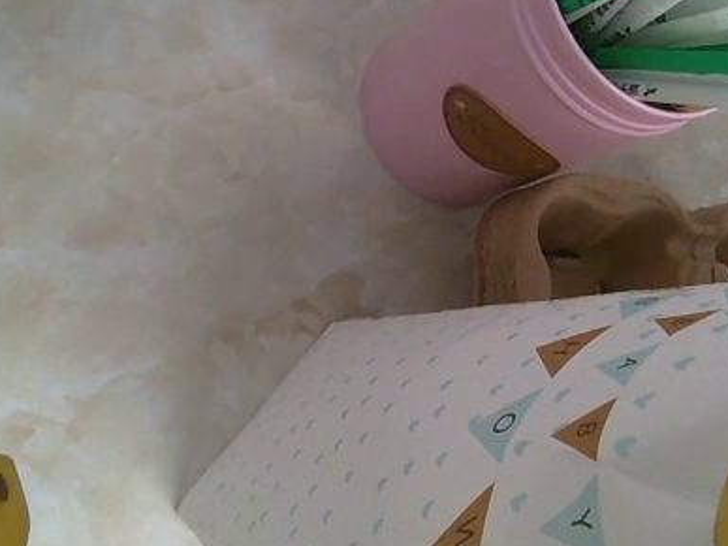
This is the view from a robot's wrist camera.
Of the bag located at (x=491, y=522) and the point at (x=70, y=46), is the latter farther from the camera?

yes

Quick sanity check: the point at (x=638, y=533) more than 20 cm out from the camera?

no

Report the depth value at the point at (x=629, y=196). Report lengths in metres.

0.340 m, roughly.

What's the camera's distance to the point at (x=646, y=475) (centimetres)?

Its depth is about 12.7 cm.

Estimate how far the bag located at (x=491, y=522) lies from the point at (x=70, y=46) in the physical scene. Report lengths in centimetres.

About 28.3 cm apart.

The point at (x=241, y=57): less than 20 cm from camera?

no

